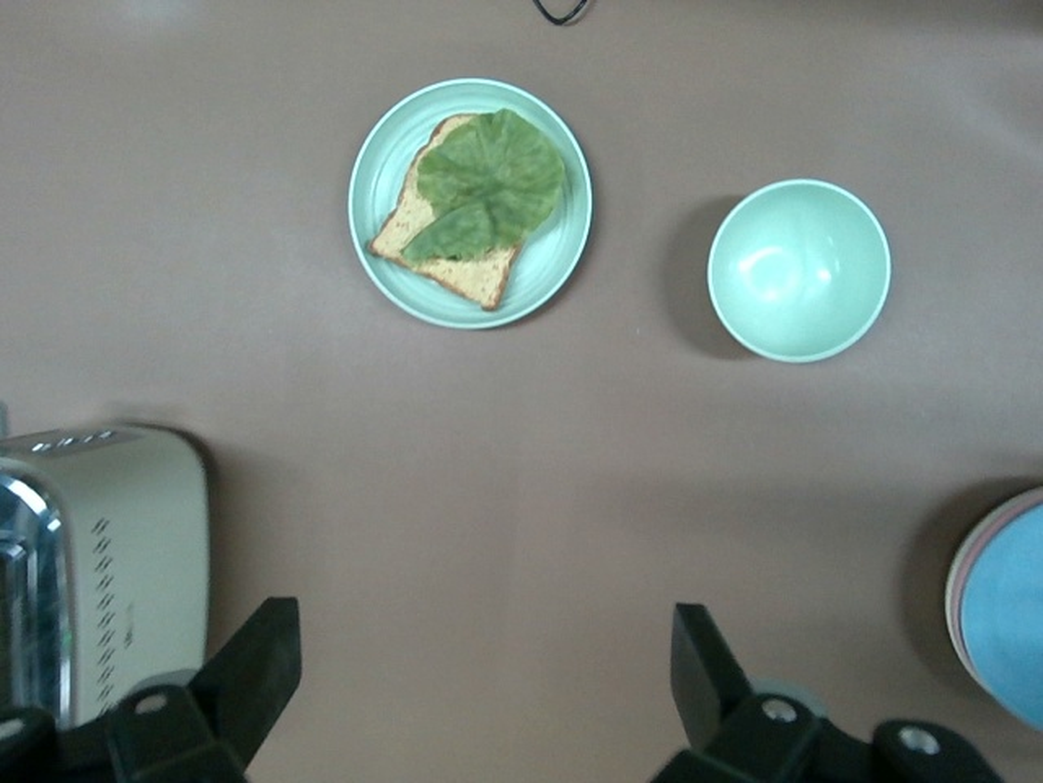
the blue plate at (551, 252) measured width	20 cm
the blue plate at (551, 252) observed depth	52 cm
